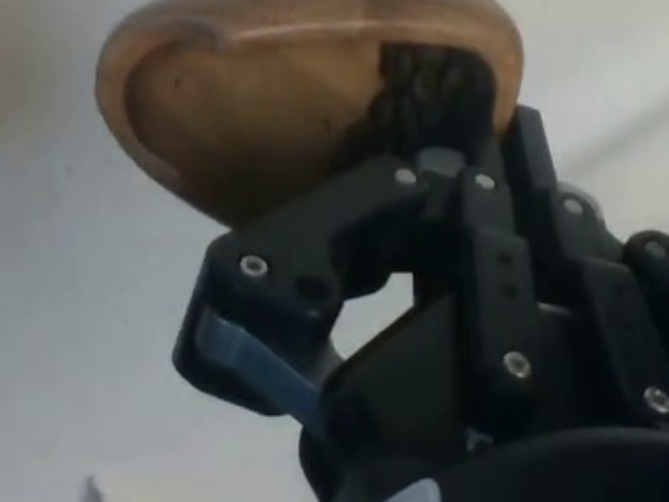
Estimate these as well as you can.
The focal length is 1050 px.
Compared to the surface at (58, 7), how much farther from the lens is the surface at (175, 276)? [cm]
10.3 centimetres
The surface at (26, 168) to the surface at (87, 328), how far? [cm]
10.0 centimetres
The surface at (260, 494) is how far from the camera? [cm]
64.6 centimetres
I'd like to know the distance between the surface at (58, 7) and the surface at (240, 475). [cm]
31.9 centimetres
What's the camera depth reading for the surface at (240, 475)? [cm]
62.9 centimetres
From the camera, how far is the surface at (21, 154)? [cm]
44.9 centimetres
What's the distance to the surface at (87, 328) from the camera position? [cm]
52.2 centimetres
What's the distance to the surface at (26, 168) from the camera position? [cm]
45.4 centimetres
